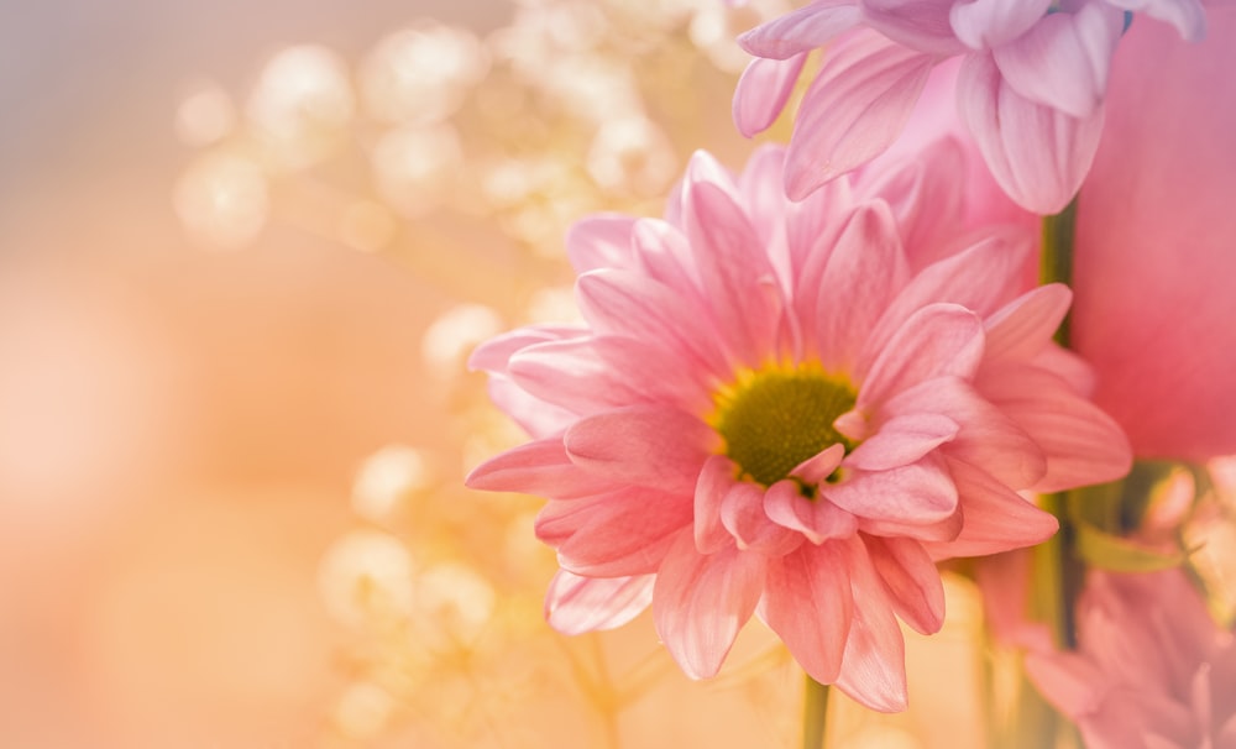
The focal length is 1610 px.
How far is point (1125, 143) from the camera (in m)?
0.169
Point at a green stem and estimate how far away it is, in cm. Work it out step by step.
Pixel: (1059, 255)
Opposite edges: (1058, 342), (1073, 198)
Apparent span = sqrt((1073 - 1058)^2 + (342 - 198)^2) = 145 px
Actual span ≈ 1.5 cm
Distance = focal length * actual span / apparent span = 1610 * 1.5 / 145 = 16.7 cm
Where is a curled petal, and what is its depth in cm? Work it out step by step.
Pixel: (853, 109)
Opposite edges: (787, 194), (901, 46)
Apparent span = sqrt((901 - 787)^2 + (194 - 46)^2) = 187 px
Actual span ≈ 1.8 cm
Distance = focal length * actual span / apparent span = 1610 * 1.8 / 187 = 15.5 cm
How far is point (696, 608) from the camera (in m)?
0.152
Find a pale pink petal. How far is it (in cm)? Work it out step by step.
Pixel: (732, 270)
Opposite edges: (692, 158), (761, 361)
Apparent span = sqrt((761 - 692)^2 + (361 - 158)^2) = 214 px
Actual span ≈ 2.2 cm
Distance = focal length * actual span / apparent span = 1610 * 2.2 / 214 = 16.6 cm
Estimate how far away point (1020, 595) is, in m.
0.183
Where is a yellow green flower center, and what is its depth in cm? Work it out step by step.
Pixel: (780, 419)
Opposite edges: (726, 440), (853, 391)
Apparent span = sqrt((853 - 726)^2 + (440 - 391)^2) = 136 px
Actual span ≈ 1.4 cm
Distance = focal length * actual span / apparent span = 1610 * 1.4 / 136 = 16.6 cm
